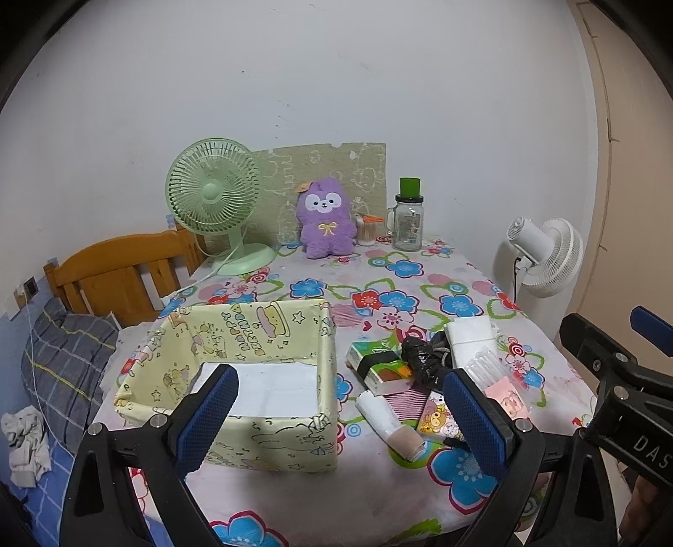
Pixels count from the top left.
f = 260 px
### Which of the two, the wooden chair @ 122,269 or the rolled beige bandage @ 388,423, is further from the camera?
the wooden chair

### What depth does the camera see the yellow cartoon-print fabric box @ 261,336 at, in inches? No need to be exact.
11 inches

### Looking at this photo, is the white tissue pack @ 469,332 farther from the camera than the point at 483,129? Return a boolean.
false

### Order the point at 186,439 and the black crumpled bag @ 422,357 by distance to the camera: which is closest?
the point at 186,439

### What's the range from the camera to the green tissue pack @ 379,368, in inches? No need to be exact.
11 inches

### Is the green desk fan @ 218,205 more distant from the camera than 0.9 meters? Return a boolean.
false

